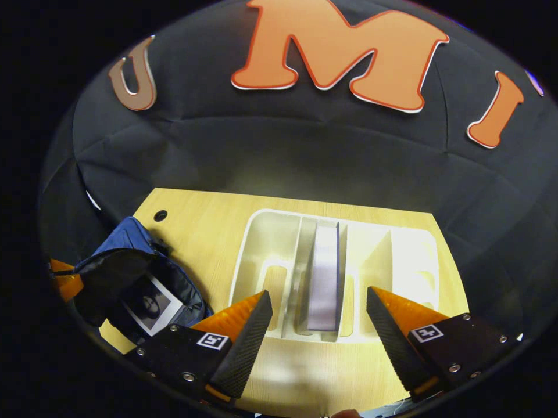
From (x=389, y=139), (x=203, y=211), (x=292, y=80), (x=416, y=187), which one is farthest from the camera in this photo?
(x=203, y=211)

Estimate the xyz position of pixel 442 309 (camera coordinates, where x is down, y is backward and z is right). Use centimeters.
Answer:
(30.8, -27.3, 41.3)

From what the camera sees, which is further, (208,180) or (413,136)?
(208,180)

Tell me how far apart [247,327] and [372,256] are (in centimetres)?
32.6

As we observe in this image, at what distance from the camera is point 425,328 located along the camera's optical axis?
5.1 cm

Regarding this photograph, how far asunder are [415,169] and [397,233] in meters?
0.23

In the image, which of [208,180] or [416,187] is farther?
[208,180]

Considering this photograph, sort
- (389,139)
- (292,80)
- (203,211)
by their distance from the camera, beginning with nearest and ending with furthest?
(292,80), (389,139), (203,211)

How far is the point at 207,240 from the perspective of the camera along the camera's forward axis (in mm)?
477

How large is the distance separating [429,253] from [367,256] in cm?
14.0

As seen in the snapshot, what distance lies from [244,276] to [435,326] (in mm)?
291

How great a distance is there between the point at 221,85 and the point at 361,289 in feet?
1.89

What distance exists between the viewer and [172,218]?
54.1 centimetres

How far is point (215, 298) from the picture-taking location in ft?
1.17

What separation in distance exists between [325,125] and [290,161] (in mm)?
141

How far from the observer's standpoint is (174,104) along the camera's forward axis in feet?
1.01

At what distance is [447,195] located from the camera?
0.41 metres

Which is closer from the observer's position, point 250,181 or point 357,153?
point 357,153

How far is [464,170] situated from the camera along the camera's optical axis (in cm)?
30.7

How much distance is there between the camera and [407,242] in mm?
269

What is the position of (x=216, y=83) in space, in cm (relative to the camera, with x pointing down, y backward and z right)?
(-27.0, -26.7, -13.5)

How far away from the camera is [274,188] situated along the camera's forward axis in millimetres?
551

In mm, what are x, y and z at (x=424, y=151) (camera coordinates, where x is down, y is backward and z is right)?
(-157, -315, 326)
